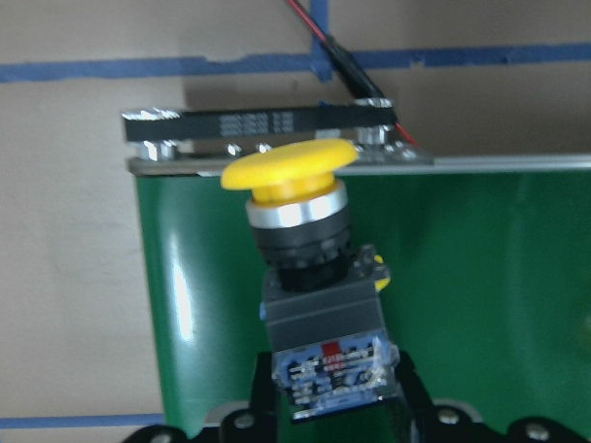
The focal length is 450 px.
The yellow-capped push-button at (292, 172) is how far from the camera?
0.132 meters.

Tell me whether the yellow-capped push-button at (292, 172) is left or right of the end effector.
Left.

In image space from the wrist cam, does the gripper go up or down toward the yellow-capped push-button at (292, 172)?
Up.

